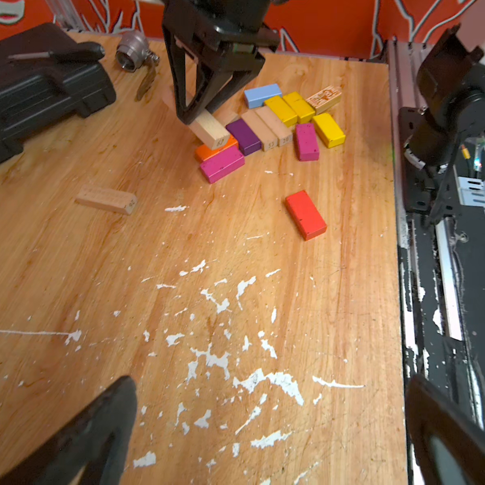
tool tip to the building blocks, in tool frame 0.003 m to the right, 0.040 m up and 0.399 m forward to get there.
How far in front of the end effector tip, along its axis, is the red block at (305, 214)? Approx. 0.261 m.
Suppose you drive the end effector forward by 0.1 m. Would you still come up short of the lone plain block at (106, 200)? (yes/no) Yes.
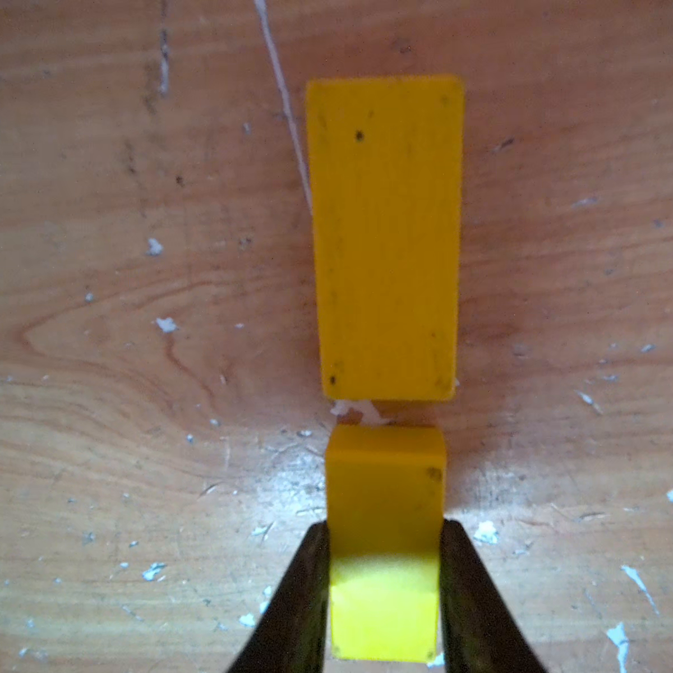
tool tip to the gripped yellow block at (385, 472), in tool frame 0.001 m to the left, 0.023 m up and 0.000 m back to get there.
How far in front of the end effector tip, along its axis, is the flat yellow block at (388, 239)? Approx. 0.013 m.
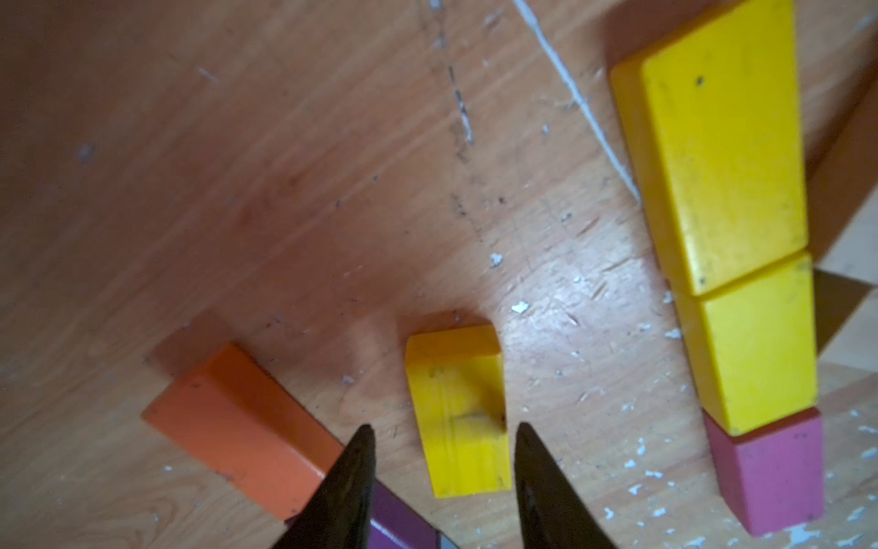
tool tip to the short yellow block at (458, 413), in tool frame 0.004 m to the right, 0.007 m up and 0.003 m forward to get there.
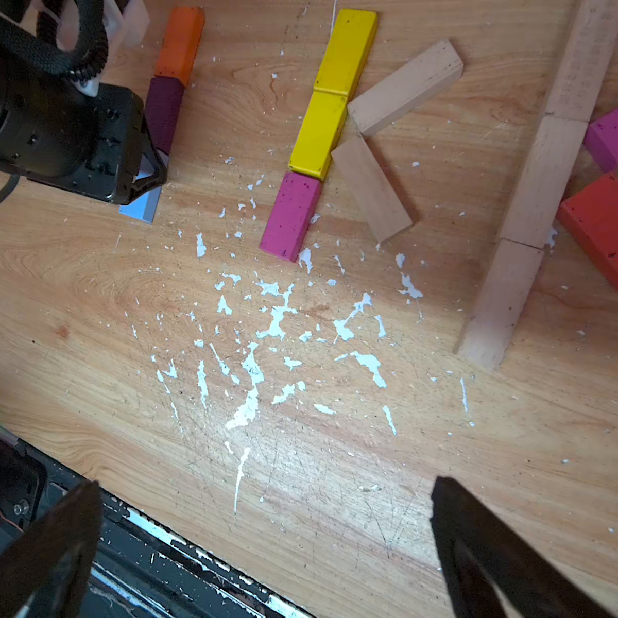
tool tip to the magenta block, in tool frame 0.014 m to the right, 0.023 m up and 0.205 m forward to get there.
